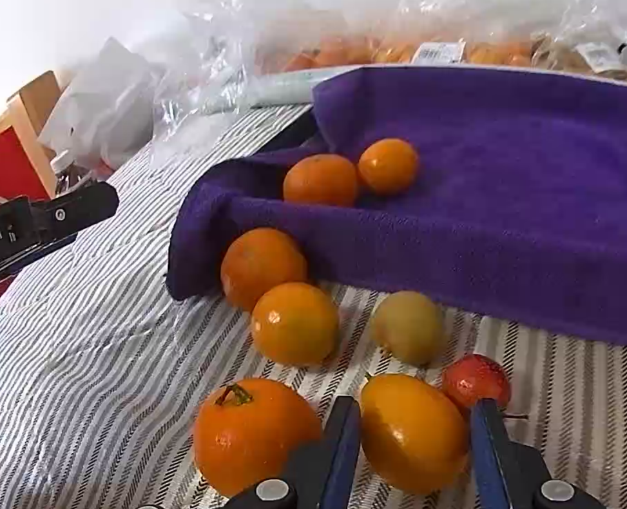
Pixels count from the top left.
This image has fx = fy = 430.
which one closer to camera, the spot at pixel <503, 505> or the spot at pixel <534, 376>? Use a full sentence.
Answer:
Between the spot at pixel <503, 505> and the spot at pixel <534, 376>, the lens is nearest to the spot at pixel <503, 505>.
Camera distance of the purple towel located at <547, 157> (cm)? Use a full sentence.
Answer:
The camera is separated from the purple towel located at <547, 157> by 22.9 cm.
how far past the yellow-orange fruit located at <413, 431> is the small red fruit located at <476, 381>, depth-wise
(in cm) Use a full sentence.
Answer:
The small red fruit located at <476, 381> is farther from the camera than the yellow-orange fruit located at <413, 431> by 2.4 cm.
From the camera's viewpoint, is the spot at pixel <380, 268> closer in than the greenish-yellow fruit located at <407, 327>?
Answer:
no
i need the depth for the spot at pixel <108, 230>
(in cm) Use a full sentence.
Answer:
From the viewpoint of this photo, the spot at pixel <108, 230> is 32.8 cm away.
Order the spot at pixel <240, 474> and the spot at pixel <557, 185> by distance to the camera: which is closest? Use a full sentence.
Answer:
When the spot at pixel <240, 474> and the spot at pixel <557, 185> are compared by distance to the camera, the closer is the spot at pixel <240, 474>.
